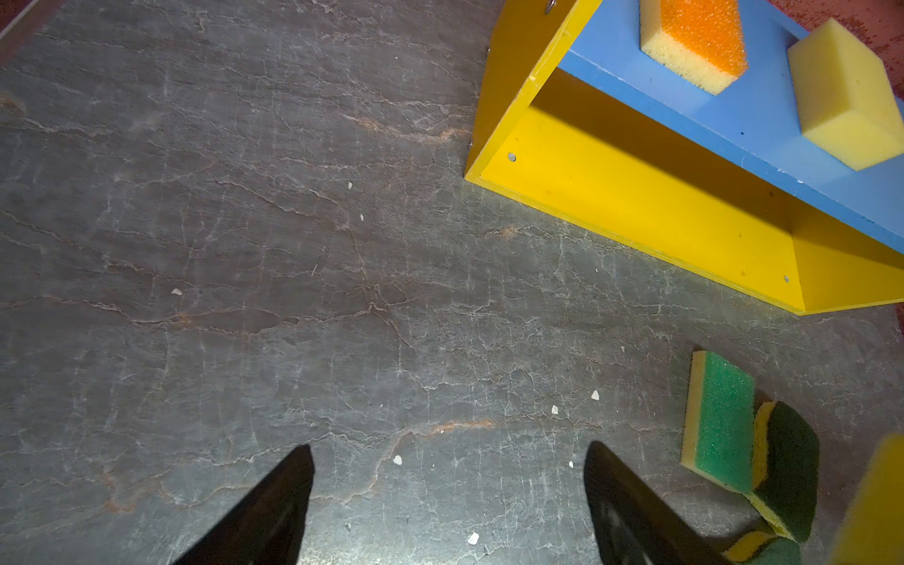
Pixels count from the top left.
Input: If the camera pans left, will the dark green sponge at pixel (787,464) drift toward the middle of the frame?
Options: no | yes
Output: no
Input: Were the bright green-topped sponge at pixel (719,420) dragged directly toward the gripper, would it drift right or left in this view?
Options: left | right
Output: left
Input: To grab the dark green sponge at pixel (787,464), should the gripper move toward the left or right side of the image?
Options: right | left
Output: right
